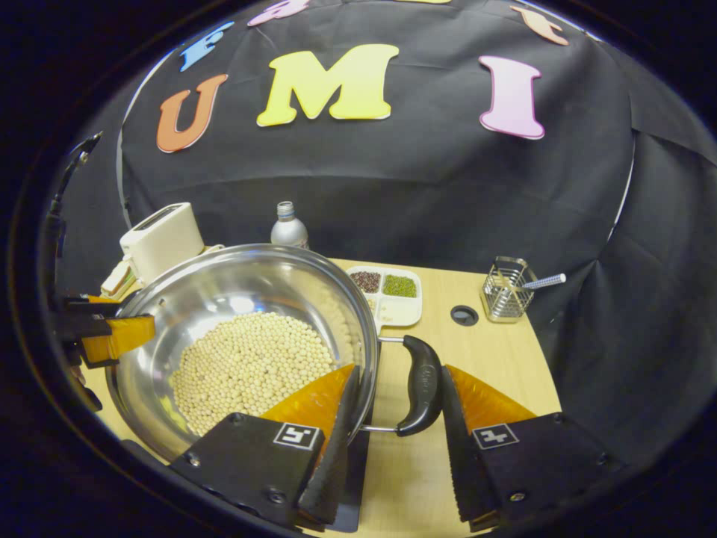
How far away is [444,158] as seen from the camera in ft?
1.587

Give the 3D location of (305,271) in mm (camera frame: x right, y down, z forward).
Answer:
(-52, 3, 233)

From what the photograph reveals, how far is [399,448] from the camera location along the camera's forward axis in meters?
0.200

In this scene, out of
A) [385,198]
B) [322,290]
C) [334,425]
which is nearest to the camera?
[334,425]

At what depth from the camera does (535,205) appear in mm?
473

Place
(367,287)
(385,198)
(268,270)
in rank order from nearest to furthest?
(268,270) < (367,287) < (385,198)

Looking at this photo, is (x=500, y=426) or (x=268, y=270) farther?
(x=268, y=270)

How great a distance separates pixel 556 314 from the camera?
0.639 meters

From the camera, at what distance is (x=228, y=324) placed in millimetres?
237

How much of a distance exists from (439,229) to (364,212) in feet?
0.664

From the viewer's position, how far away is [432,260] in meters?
0.657

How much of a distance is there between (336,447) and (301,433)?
1.3 centimetres

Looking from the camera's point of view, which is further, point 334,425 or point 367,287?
point 367,287

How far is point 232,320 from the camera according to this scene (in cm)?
24.3

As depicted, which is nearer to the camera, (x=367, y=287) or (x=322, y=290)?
(x=322, y=290)

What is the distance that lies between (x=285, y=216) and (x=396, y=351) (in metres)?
0.296

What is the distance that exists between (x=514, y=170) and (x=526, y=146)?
0.085 metres

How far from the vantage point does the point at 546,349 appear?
2.242ft

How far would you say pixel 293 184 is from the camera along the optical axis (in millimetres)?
604

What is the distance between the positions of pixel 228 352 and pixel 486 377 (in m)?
0.336

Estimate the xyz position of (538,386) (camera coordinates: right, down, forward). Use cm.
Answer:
(26.2, 20.4, 24.3)

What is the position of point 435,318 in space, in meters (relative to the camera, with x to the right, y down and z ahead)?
(0.131, 0.098, 0.394)

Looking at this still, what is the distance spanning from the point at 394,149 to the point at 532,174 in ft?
1.154
